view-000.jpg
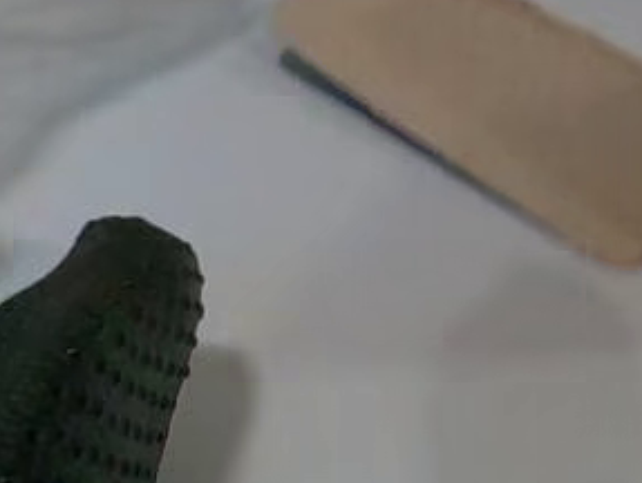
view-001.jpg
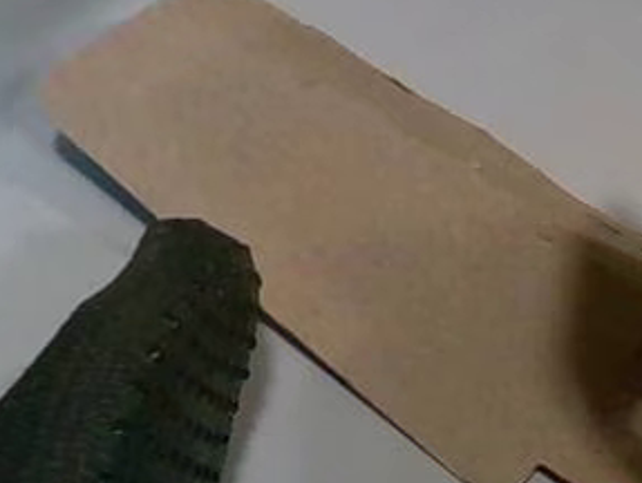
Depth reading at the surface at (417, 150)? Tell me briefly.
0.148 metres, roughly.

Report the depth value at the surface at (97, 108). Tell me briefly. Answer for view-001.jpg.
About 0.137 metres.

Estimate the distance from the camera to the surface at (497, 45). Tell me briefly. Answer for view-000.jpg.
About 0.178 metres.

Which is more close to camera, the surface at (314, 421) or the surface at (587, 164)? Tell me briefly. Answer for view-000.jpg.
Should be the surface at (314, 421).

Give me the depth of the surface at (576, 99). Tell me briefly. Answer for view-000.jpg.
0.169 metres or so.

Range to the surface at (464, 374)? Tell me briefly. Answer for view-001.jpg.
Approximately 0.117 metres.

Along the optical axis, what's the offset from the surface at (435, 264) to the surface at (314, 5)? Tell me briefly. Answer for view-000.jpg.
0.046 metres more distance.

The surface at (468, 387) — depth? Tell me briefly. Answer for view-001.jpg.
About 0.116 metres.

